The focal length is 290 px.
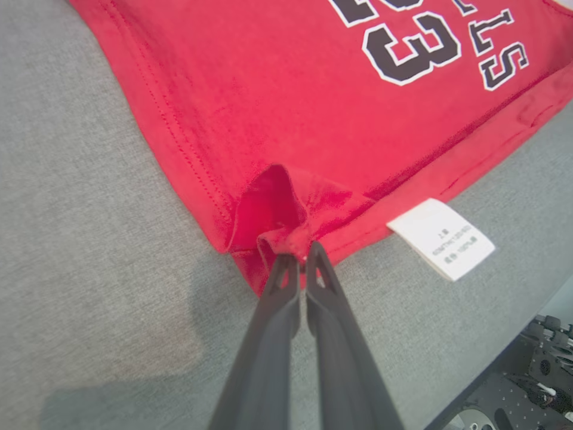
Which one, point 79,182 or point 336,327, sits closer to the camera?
point 336,327

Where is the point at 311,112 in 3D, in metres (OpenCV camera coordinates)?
(0.014, -0.056, 0.164)

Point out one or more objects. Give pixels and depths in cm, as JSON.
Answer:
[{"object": "white care label", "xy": [440, 239], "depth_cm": 10.8}]

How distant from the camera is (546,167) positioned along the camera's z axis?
21.4 centimetres

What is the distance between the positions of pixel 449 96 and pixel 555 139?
116 mm

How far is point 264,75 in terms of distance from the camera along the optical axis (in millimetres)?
162

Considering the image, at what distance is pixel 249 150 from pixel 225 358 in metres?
0.102

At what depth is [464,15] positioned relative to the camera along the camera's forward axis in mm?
207

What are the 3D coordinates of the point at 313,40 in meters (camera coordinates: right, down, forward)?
(0.016, -0.101, 0.173)

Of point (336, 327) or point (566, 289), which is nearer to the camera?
point (336, 327)

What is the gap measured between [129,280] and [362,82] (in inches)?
6.45

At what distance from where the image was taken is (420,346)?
168mm

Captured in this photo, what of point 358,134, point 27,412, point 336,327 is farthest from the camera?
point 358,134

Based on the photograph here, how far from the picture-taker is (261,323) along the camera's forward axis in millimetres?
69

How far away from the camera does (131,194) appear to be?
5.49 inches

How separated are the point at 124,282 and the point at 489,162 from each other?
222 millimetres

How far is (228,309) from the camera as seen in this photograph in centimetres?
14.1

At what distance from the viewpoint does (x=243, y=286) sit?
145mm
